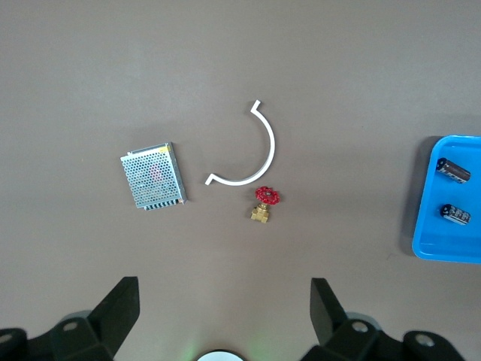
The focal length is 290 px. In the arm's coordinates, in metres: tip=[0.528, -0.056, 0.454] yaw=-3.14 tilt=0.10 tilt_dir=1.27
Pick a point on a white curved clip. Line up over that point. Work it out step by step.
White curved clip: pixel (258, 174)
Where the gripper would land: (244, 174)
Offset right in the picture ≈ 0.029 m
Offset up in the picture ≈ 0.002 m
Picture right, in the arm's axes = (cos(yaw), sin(yaw)) = (cos(-3.14), sin(-3.14)) = (-1.000, -0.002)
Picture up, in the arm's axes = (-sin(yaw), cos(yaw)) = (0.002, -1.000)
Move = offset right * picture right + offset up * picture up = 0.029 * (-1.000, -0.002) + 0.002 * (0.002, -1.000) = (-0.029, -0.002) m
Target = tip + move = (0.528, -0.056) + (-0.029, -0.002) = (0.499, -0.058) m
Length of the move = sqrt((-0.029)^2 + (-0.002)^2) = 0.029 m
Lined up already (within 0.02 m)? 0.029 >= 0.02, so no
